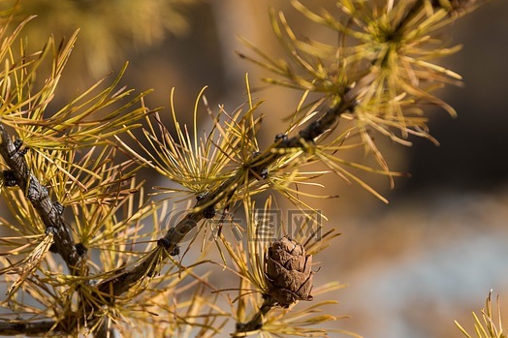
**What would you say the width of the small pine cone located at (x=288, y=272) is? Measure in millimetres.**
17 mm

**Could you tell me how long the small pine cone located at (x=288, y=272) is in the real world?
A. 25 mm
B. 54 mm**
A.

